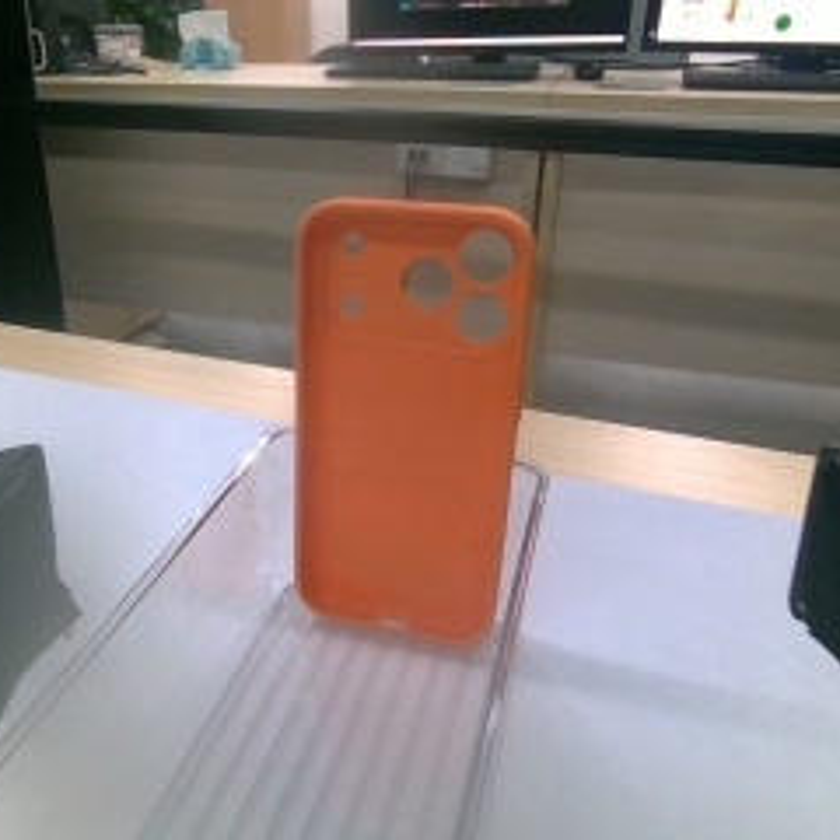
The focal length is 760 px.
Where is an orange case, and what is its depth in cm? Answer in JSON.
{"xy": [407, 383], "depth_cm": 25.4}
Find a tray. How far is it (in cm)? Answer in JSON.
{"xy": [243, 719], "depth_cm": 25.1}
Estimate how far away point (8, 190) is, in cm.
133.8
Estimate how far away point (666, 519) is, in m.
0.344
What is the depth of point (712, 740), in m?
0.243
